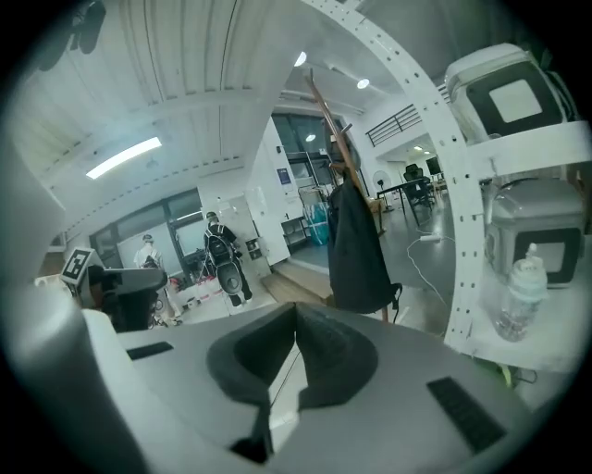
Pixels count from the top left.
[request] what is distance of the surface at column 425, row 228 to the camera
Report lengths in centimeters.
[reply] 163.8 cm.
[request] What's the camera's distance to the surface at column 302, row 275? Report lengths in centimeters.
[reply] 203.9 cm.
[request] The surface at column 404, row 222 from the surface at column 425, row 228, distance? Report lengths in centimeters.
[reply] 70.4 cm.
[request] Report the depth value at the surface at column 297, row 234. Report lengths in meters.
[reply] 3.535 m.
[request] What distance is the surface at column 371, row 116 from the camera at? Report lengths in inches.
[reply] 177.0 in.
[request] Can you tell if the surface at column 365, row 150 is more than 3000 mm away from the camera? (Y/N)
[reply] Y.
